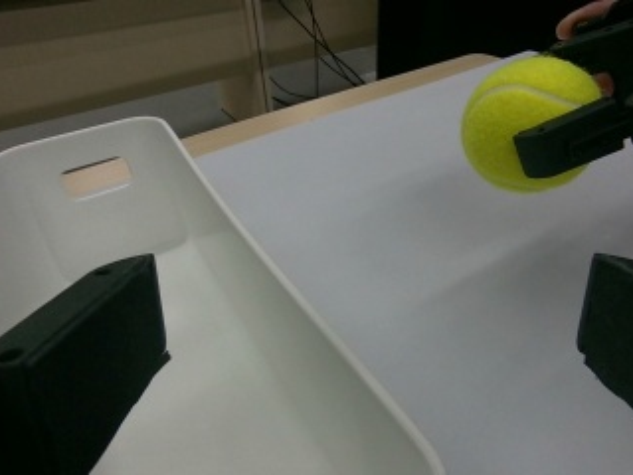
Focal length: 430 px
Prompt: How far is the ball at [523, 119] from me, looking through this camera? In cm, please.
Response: 19.2

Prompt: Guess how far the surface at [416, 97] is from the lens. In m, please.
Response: 0.547

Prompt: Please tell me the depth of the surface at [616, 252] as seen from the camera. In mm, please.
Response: 298

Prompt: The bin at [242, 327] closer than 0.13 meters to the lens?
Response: No

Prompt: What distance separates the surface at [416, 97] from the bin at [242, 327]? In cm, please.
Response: 41.0

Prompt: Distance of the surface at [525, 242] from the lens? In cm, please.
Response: 31.1

